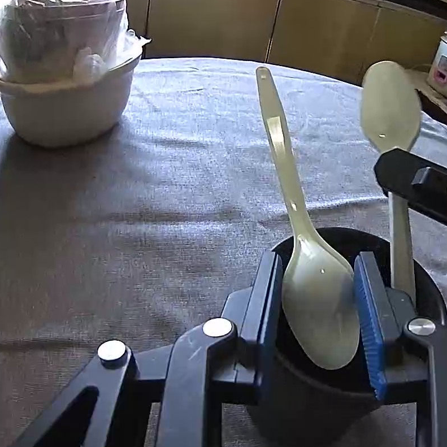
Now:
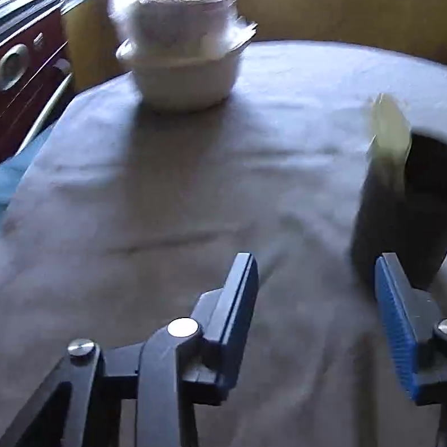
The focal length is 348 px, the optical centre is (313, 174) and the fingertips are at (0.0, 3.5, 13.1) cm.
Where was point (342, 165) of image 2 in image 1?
[240, 235]
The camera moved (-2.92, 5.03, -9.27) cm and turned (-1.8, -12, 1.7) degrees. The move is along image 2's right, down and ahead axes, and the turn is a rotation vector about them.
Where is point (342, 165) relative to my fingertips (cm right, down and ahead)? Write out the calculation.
Same point in image 1: (240, 235)
Lens distortion: small
Without the rotation = (240, 235) rotated by (1.8, 12, -1.7) degrees = (316, 224)
Parallax in y = 224 − 165 = 59 px
Pixels from centre = 224 − 174 = 50 px
Depth = (focal length × move down − pixels from centre × move ahead) / parallax = (348 × 5.03 − 50 × (-9.27)) / 59 = (1750.44 − (-463.5)) / 59 = 2213.94 / 59 = 37.5 cm
Right of the camera = (x − centre x) × depth / focal length = (342 − 313) × 37.5 / 348 = 3.1 cm
Down from the camera = (y − centre y) × depth / focal length = (165 − 174) × 37.5 / 348 = -1.0 cm
From the fingertips = (right, down, depth) − fingertips = (3.1, -1.0, 37.5) − (0.0, 3.5, 13.1) = (3.1, -4.5, 24.4) cm
Between the fingers? no
